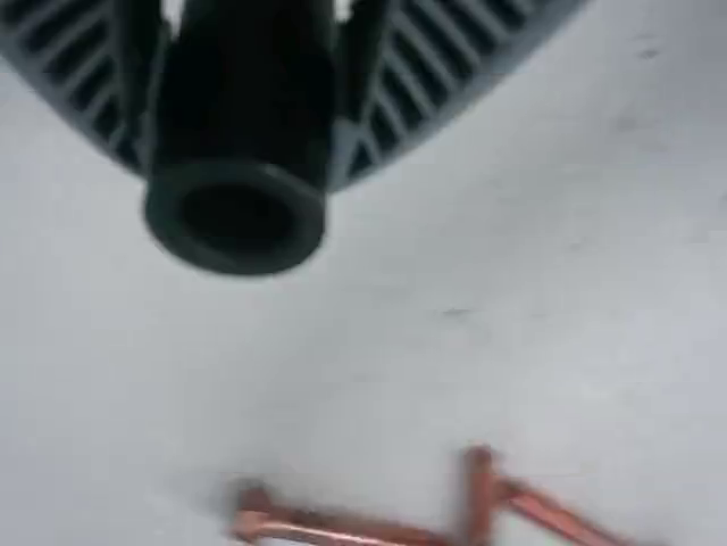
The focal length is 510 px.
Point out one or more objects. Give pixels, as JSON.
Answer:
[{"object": "sleeve", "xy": [233, 217]}]

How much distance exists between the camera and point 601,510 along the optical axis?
0.672ft
